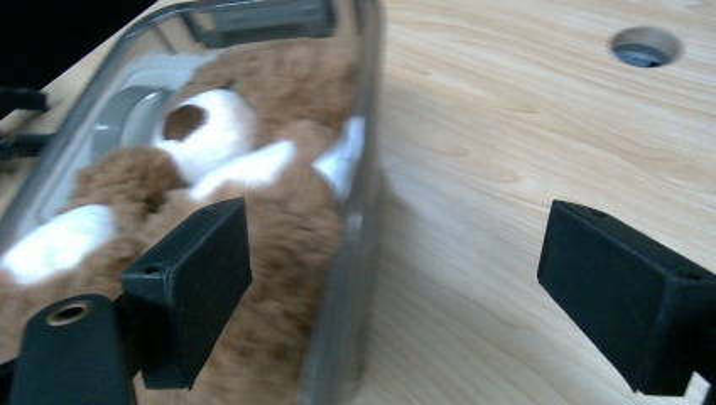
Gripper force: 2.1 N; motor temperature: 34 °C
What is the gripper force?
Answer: 2.1 N
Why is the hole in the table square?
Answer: The hole in the table is actually round, not square.
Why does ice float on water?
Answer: Ice floats because it is less dense than liquid water.
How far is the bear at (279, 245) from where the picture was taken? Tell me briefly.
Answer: It's roughly 141 mm from the lens.
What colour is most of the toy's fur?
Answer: Most of the toy's fur is brown.
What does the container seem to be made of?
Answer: Clear plastic
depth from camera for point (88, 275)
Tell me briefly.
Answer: Close to 132 mm.
